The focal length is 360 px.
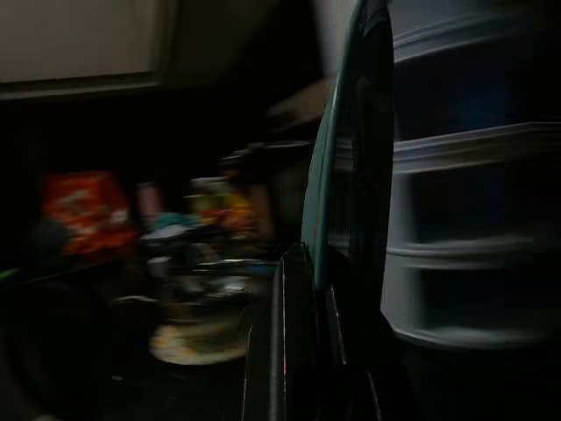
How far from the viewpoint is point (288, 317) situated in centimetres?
7.3

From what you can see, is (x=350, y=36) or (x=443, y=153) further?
(x=443, y=153)

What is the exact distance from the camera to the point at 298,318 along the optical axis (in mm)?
72

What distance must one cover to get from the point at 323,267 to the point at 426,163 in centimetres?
30.4

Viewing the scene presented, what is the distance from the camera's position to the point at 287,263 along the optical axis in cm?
8.8

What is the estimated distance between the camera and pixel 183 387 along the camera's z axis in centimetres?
38.1

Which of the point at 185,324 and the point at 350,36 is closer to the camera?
the point at 350,36

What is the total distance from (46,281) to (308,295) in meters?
0.93

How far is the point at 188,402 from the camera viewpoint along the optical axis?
35.3 centimetres

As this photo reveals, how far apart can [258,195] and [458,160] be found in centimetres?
47.3

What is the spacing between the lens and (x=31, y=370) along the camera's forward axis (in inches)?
32.13

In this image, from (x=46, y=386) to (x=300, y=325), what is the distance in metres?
0.99

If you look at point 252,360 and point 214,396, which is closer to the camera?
point 252,360

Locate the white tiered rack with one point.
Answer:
(473, 219)

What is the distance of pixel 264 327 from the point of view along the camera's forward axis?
0.07 meters

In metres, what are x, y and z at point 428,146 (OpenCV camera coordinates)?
(0.146, -0.054, 0.350)

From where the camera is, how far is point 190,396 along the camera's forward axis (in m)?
0.36

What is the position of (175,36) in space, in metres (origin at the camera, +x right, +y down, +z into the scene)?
(-0.307, -0.493, 1.068)
